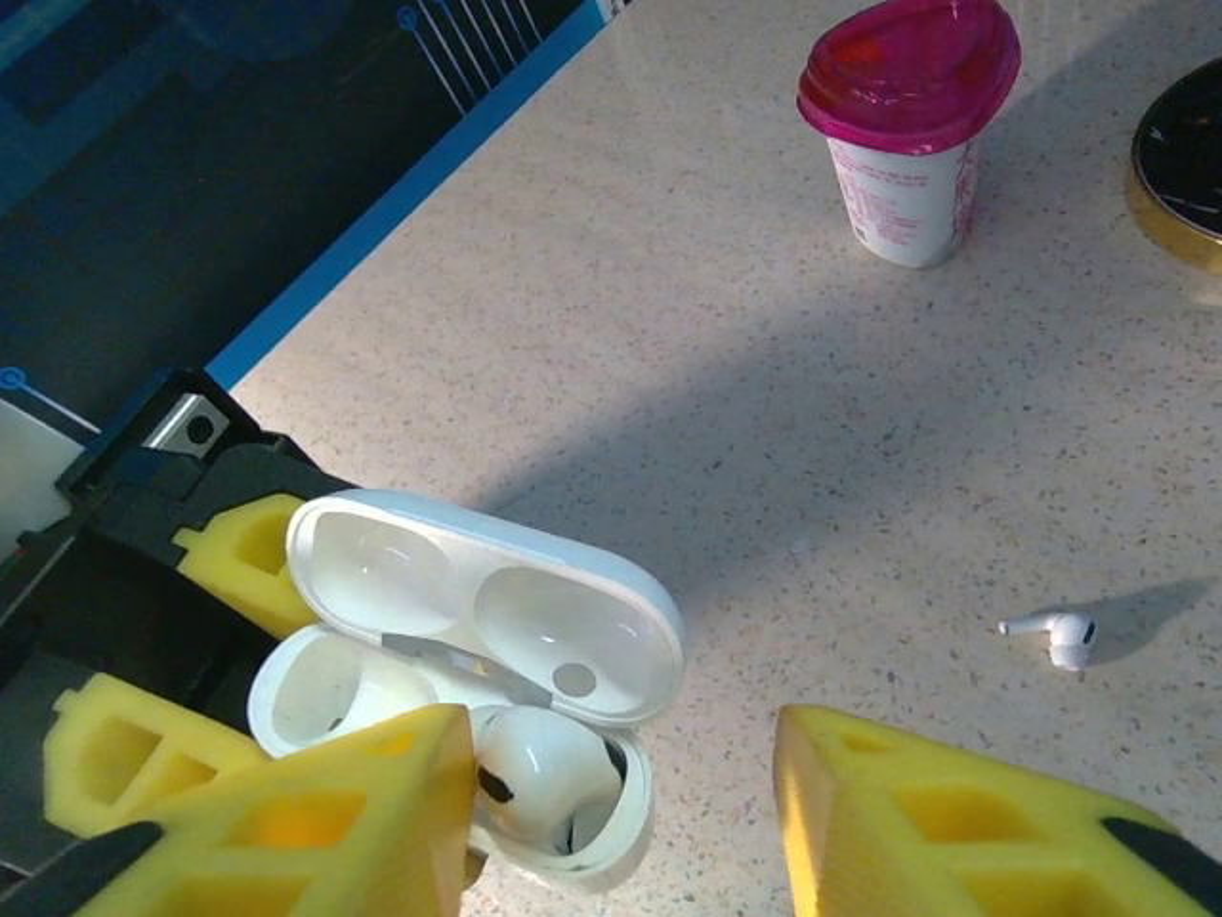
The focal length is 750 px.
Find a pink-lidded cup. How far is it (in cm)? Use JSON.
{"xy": [902, 86], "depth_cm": 32.9}
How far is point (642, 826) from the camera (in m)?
0.094
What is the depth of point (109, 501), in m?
0.130
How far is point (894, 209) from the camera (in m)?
0.377
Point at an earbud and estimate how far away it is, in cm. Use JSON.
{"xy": [548, 772], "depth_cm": 8.9}
